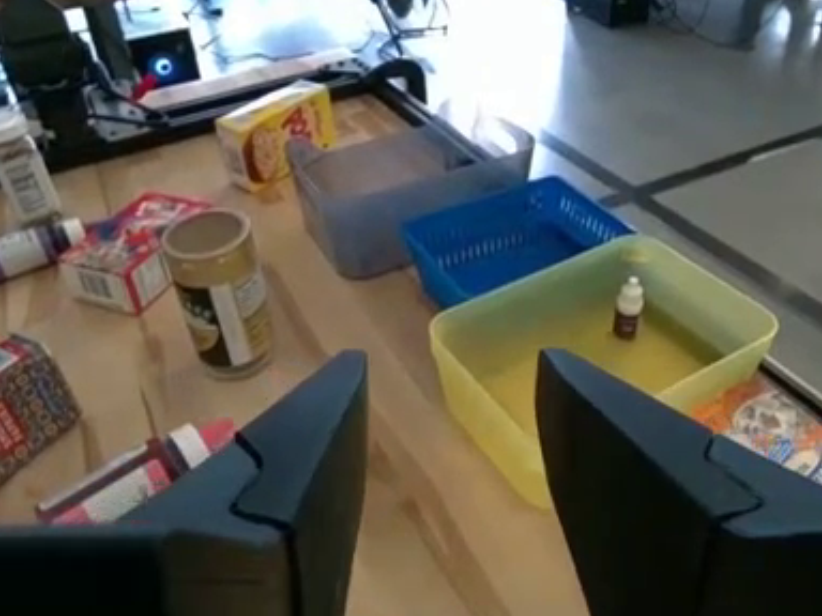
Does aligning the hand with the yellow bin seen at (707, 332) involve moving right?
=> yes
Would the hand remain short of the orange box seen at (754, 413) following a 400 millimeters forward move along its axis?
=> no
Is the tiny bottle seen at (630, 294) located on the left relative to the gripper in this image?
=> no
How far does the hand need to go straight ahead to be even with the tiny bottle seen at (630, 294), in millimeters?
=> roughly 350 millimeters
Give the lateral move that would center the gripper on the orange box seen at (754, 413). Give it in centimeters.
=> right: 19 centimeters
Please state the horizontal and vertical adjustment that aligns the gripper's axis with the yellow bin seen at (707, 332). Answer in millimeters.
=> right: 196 millimeters; down: 148 millimeters
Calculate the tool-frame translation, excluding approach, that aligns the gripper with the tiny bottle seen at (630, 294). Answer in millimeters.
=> right: 148 millimeters; down: 130 millimeters
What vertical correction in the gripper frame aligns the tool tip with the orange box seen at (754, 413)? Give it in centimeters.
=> down: 16 centimeters
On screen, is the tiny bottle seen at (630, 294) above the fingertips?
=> yes
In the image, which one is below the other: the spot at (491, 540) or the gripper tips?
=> the spot at (491, 540)
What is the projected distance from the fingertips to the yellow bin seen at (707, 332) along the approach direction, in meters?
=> roughly 0.33 meters
